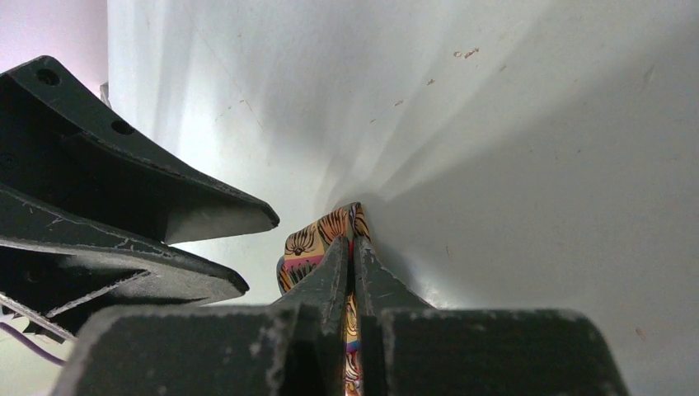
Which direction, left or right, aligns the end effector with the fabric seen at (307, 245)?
For the fabric seen at (307, 245), it's left.
